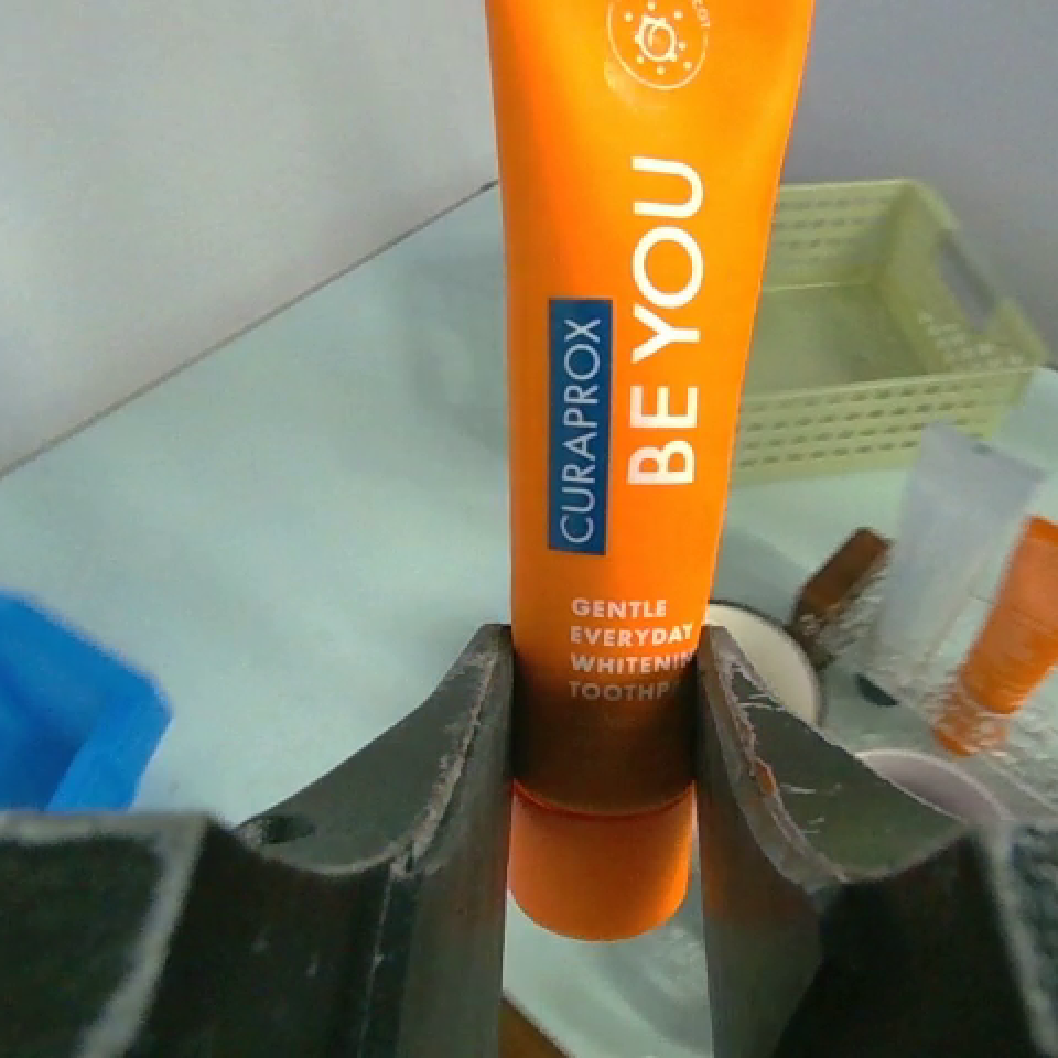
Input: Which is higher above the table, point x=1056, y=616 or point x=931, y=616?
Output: It's point x=1056, y=616.
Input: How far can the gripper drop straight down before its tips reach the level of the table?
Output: The drop is 30.7 centimetres.
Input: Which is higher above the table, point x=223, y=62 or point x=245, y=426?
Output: Point x=223, y=62 is higher.
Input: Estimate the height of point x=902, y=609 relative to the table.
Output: Its height is 9.0 centimetres.
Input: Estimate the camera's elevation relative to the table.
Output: It's 43.4 centimetres up.
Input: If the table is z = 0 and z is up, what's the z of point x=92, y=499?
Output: Its height is 0.0 centimetres.
